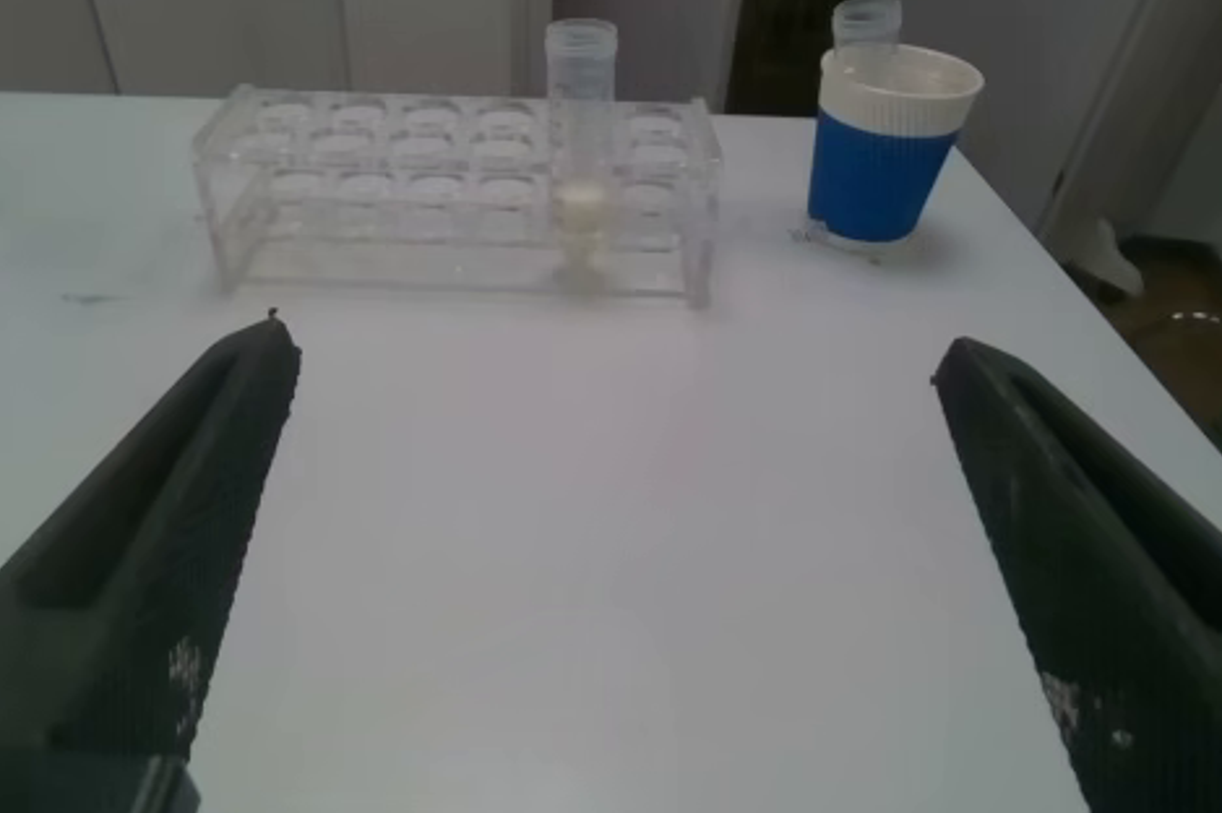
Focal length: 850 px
How wide is the blue paper cup where the fingers would close on it?
Answer: 6.2 cm
how long is the thing, the blue paper cup
Answer: 10.1 cm
Tell me the distance from the viewpoint to the blue paper cup.
Answer: 40.2 cm
